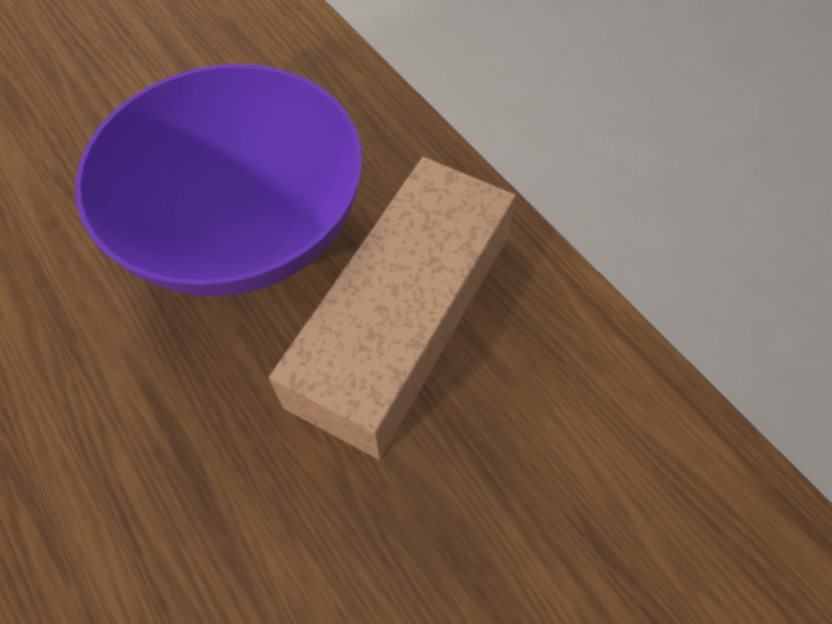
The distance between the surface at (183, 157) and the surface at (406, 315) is 0.210 m.
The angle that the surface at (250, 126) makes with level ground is 51 deg.
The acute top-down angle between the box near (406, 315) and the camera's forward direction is 29 deg.
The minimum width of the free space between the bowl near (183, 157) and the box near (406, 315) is 0.016 m.
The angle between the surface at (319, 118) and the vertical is 22 deg.
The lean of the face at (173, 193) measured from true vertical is 52 deg.
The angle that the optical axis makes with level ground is 61 deg.
